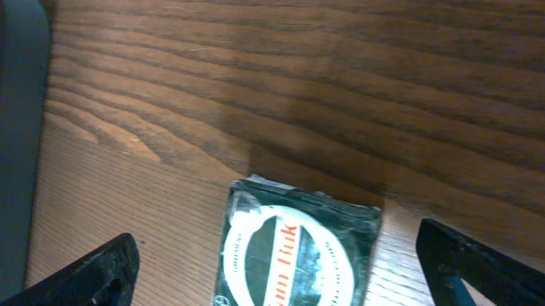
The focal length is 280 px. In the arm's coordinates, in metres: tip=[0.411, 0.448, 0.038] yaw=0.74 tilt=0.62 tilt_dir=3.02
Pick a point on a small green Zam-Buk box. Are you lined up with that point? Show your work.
Small green Zam-Buk box: at (300, 235)
Going straight down, the gripper lands at: (285, 241)
Offset right in the picture: about 0.006 m
Offset up in the picture: about 0.002 m
Picture right, in the arm's axes = (cos(yaw), sin(yaw)) = (cos(0.74), sin(0.74)) = (0.738, 0.674)
Picture up, in the arm's axes = (-sin(yaw), cos(yaw)) = (-0.674, 0.738)
Move = offset right * picture right + offset up * picture up = 0.006 * (0.738, 0.674) + 0.002 * (-0.674, 0.738) = (0.003, 0.006) m
Target = tip + move = (0.411, 0.448) + (0.003, 0.006) = (0.414, 0.454) m
Length of the move = sqrt(0.003^2 + 0.006^2) = 0.007 m
Lined up (within 0.02 m)? 0.007 < 0.02, so yes
